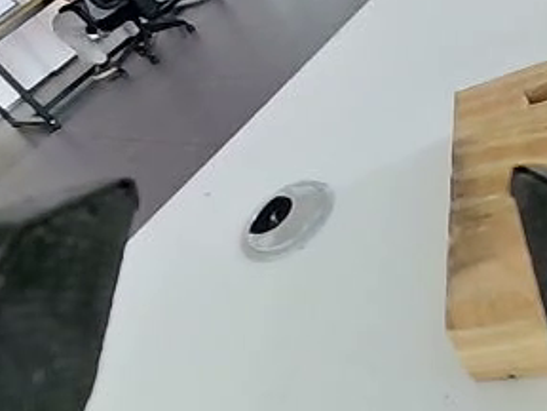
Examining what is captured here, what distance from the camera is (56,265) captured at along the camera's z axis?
0.074m

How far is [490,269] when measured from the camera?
0.617 feet

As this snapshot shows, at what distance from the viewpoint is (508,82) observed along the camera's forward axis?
9.88 inches

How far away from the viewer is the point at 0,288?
0.209ft

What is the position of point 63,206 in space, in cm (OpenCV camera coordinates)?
(-2.8, 0.0, 7.7)

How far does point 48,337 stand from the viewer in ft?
0.236

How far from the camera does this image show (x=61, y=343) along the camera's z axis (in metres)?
0.075

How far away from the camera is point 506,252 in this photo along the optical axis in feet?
0.620

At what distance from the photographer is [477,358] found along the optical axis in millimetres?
182

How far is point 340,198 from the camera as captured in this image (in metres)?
0.304
